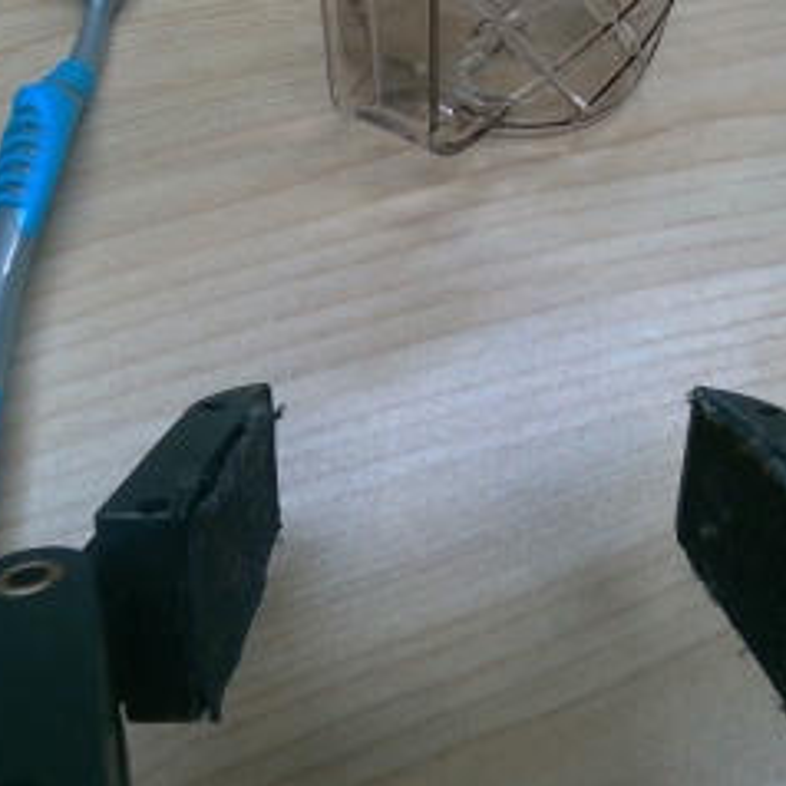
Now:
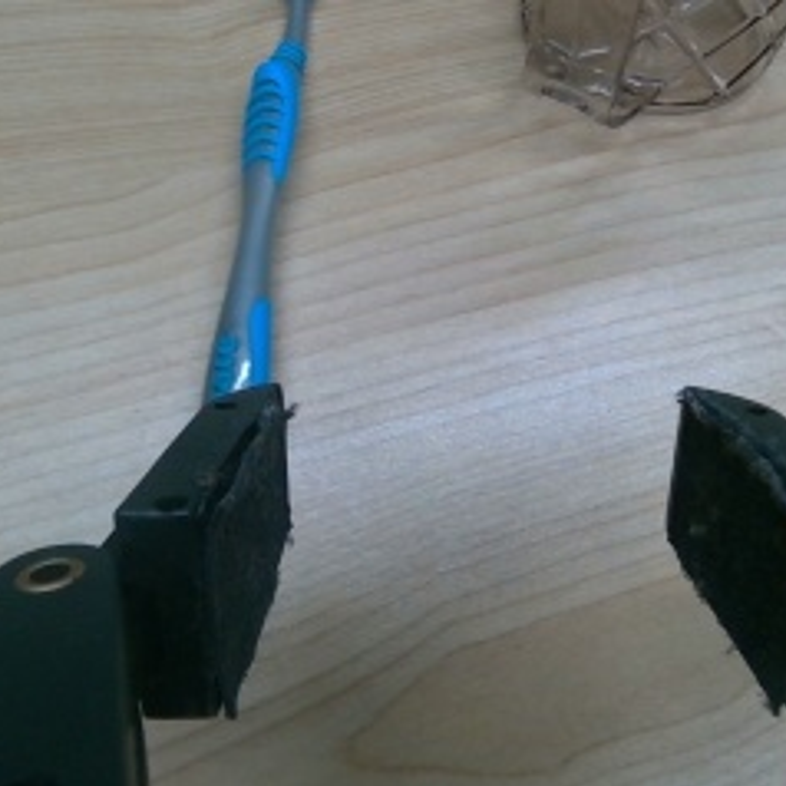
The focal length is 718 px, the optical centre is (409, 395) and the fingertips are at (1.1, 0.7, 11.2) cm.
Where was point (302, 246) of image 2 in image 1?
[64, 309]
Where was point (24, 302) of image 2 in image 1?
out of view
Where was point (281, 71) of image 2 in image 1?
[47, 97]
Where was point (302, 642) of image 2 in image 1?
out of view
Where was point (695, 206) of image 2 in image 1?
[552, 245]
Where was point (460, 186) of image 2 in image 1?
[271, 229]
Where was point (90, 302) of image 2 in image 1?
out of view
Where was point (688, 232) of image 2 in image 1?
[542, 278]
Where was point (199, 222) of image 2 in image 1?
out of view
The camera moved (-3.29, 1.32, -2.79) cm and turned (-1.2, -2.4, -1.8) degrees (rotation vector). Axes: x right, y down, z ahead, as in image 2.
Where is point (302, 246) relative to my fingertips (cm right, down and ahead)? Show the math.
Same point in image 1: (64, 309)
Lens distortion: small
Corrected for the turn = (64, 309) rotated by (1.2, 2.4, 1.8) degrees = (102, 285)
Parallax in x = 102 − 302 = -200 px
Pixels from centre = 102 − 409 = -307 px
Depth = (focal length × move right − pixels from centre × move ahead) / parallax = (718 × (-3.29) − (-307) × (-2.79)) / (-200) = (-2362.22 − 856.53) / (-200) = -3218.75 / (-200) = 16.1 cm
Right of the camera = (x − centre x) × depth / focal length = (302 − 409) × 16.1 / 718 = -2.4 cm
Down from the camera = (y − centre y) × depth / focal length = (246 − 395) × 16.1 / 718 = -3.3 cm
From the fingertips = (right, down, depth) − fingertips = (-2.4, -3.3, 16.1) − (1.1, 0.7, 11.2) = (-3.5, -4.0, 4.9) cm
Between the fingers? no
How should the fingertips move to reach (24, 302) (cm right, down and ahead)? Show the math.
Same point in image 1: out of view, so can't triangulate
Depth by eye ≈ 15.0 cm
Right of the camera = (x − centre x) × depth / focal length = (24 − 409) × 15.0 / 718 = -8.0 cm
Down from the camera = (y − centre y) × depth / focal length = (302 − 395) × 15.0 / 718 = -1.9 cm
From the fingertips = (right, down, depth) − fingertips = (-8.0, -1.9, 15.0) − (1.1, 0.7, 11.2) = (-9.1, -2.6, 3.8) cm
Between the fingers? no
